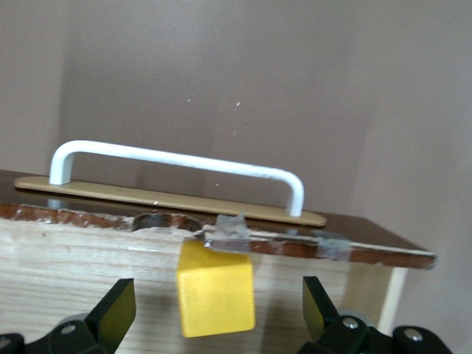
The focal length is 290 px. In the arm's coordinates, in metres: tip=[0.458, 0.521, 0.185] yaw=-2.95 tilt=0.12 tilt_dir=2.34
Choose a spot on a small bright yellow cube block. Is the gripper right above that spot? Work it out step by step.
Small bright yellow cube block: at (215, 287)
Where the gripper would land: (218, 269)
Offset right in the image ~ -0.002 m
Offset up in the image ~ -0.012 m
Image right, in the arm's axes = (cos(yaw), sin(yaw)) = (cos(-2.95), sin(-2.95)) = (-0.982, -0.190)
Image up, in the arm's axes = (-sin(yaw), cos(yaw)) = (0.190, -0.982)
Move = offset right * image right + offset up * image up = -0.002 * (-0.982, -0.190) + (-0.012) * (0.190, -0.982) = (0.000, 0.012) m
Goal = tip + move = (0.458, 0.521) + (0.000, 0.012) = (0.458, 0.533) m
Length of the move = sqrt(0.000**2 + 0.012**2) = 0.012 m
Lined up (within 0.02 m)? 0.012 < 0.02, so yes
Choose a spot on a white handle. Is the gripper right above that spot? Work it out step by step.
White handle: at (63, 158)
Where the gripper would land: (218, 269)
Offset right in the image ~ -0.095 m
Offset up in the image ~ 0.069 m
Image right, in the arm's axes = (cos(yaw), sin(yaw)) = (cos(-2.95), sin(-2.95)) = (-0.982, -0.190)
Image up, in the arm's axes = (-sin(yaw), cos(yaw)) = (0.190, -0.982)
Move = offset right * image right + offset up * image up = -0.095 * (-0.982, -0.190) + 0.069 * (0.190, -0.982) = (0.106, -0.050) m
Goal = tip + move = (0.458, 0.521) + (0.106, -0.050) = (0.564, 0.471) m
Length of the move = sqrt(0.106**2 + (-0.050)**2) = 0.117 m
Lined up (within 0.02 m)? 0.117 >= 0.02, so no
